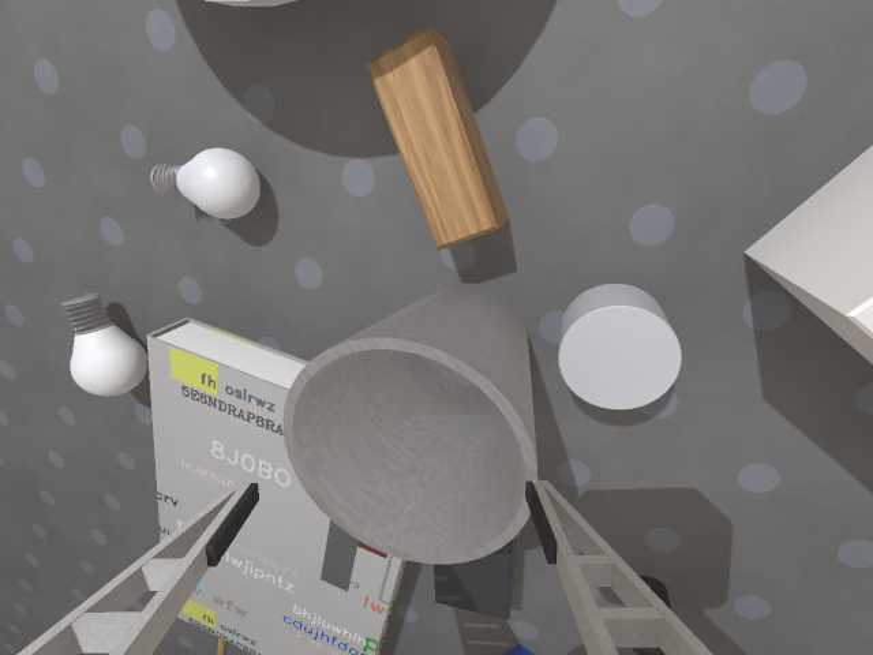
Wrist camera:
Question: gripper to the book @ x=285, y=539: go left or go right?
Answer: To line up with the book @ x=285, y=539, the gripper must shift left.

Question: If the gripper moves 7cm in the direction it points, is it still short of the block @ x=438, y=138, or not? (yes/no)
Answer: No.

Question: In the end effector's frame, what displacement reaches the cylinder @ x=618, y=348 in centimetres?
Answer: In the tool frame, the cylinder @ x=618, y=348 is offset from the fingertips by 7.1cm to the right, 2.1cm up and 4.8cm forward.

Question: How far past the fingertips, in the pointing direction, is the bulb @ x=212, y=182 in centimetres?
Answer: Counting only the direction the gripper points, the bulb @ x=212, y=182 is ahead of the jaw tips by 8.3cm.

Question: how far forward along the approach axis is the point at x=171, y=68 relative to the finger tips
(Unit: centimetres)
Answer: The forward distance from the fingertips along the gripper's pointing direction to the point at x=171, y=68 is 11.1cm.

